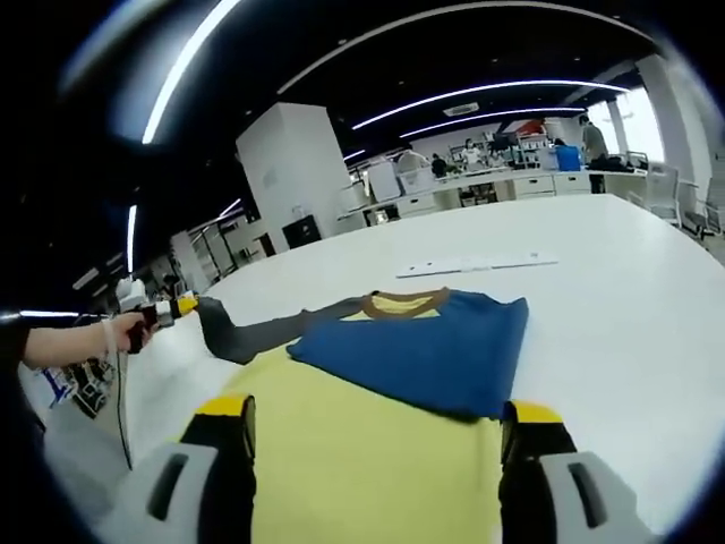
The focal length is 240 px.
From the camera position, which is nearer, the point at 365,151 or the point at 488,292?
the point at 488,292

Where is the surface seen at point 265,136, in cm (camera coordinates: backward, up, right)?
(-234.9, 195.3, -140.7)

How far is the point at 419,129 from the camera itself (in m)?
5.015

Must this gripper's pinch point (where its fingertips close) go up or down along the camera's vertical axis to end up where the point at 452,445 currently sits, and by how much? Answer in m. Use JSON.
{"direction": "down", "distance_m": 0.054}

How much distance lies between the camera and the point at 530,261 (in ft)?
1.086

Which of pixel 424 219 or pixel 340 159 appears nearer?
pixel 424 219

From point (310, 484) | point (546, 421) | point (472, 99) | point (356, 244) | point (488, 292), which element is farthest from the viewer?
point (472, 99)

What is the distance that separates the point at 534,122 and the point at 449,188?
15.859 feet

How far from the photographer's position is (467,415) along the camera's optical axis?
15.2 centimetres

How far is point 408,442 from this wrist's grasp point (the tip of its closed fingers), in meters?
0.064

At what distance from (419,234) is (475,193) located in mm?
4271

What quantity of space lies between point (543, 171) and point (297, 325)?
8.254 ft

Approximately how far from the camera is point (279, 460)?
0.517ft

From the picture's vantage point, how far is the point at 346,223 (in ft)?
9.539

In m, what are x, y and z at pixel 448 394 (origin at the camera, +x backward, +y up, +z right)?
(-0.174, -0.085, 0.058)

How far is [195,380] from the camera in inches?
12.77

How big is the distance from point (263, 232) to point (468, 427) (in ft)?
13.029

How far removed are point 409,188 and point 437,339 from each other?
2240 mm

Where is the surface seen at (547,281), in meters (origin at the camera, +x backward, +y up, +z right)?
(-0.266, 0.011, 0.234)

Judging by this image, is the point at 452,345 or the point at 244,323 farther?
the point at 244,323

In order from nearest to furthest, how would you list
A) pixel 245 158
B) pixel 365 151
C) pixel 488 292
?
pixel 488 292, pixel 245 158, pixel 365 151

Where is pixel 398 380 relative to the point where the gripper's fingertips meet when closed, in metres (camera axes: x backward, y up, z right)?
(-0.084, -0.029, 0.009)

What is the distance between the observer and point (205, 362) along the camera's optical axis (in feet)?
1.236

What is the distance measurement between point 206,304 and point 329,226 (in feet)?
8.383

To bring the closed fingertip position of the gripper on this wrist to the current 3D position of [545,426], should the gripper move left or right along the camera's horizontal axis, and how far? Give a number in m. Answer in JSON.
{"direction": "right", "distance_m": 0.056}

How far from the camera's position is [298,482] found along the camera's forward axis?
0.443 feet

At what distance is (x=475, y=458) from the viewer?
120 mm
